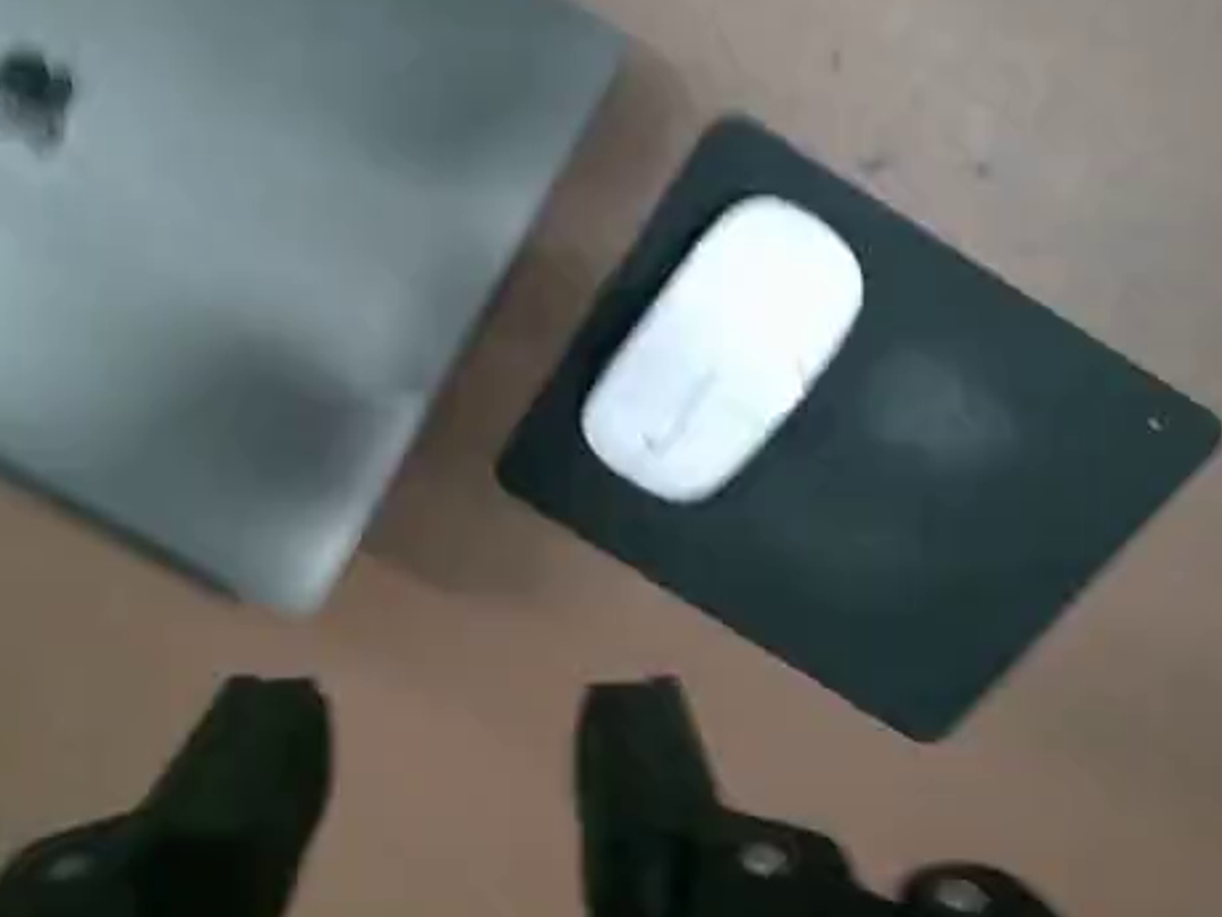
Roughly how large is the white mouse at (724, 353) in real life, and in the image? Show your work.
Actual size ≈ 10.8 cm
Edge pixels: (630, 480), (822, 223)
Size in pixels = √((822 - 630)² + (480 - 223)²) = 321 px
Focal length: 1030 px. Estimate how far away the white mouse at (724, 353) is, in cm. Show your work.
Depth = focal length · actual size / size in pixels = 1030 · 10.8 / 321 = 34.7 cm
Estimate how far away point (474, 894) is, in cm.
46.0
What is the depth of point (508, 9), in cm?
31.4
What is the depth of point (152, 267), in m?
0.311
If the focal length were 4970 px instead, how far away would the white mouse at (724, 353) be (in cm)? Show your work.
Depth = focal length · actual size / size in pixels = 4970 · 10.8 / 321 = 167.2 cm
